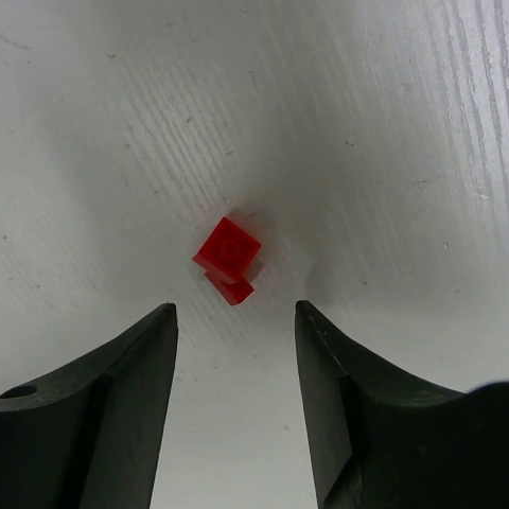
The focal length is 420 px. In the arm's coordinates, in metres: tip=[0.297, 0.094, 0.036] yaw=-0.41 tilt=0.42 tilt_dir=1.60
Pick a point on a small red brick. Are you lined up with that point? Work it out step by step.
Small red brick: pixel (227, 252)
Going straight down, the gripper lands at: (238, 302)
Error right in the image ≈ -0.004 m
Error up in the image ≈ 0.021 m
Image right, in the arm's axes = (cos(yaw), sin(yaw)) = (cos(-0.41), sin(-0.41)) = (0.917, -0.399)
Image up, in the arm's axes = (-sin(yaw), cos(yaw)) = (0.399, 0.917)
Move = error right × image right + error up × image up = -0.004 × (0.917, -0.399) + 0.021 × (0.399, 0.917) = (0.005, 0.021) m
Goal = tip + move = (0.297, 0.094) + (0.005, 0.021) = (0.302, 0.115) m
Length of the move = √(0.005² + 0.021²) = 0.022 m
Lined up (within 0.02 m)? 0.022 ≥ 0.02, so no
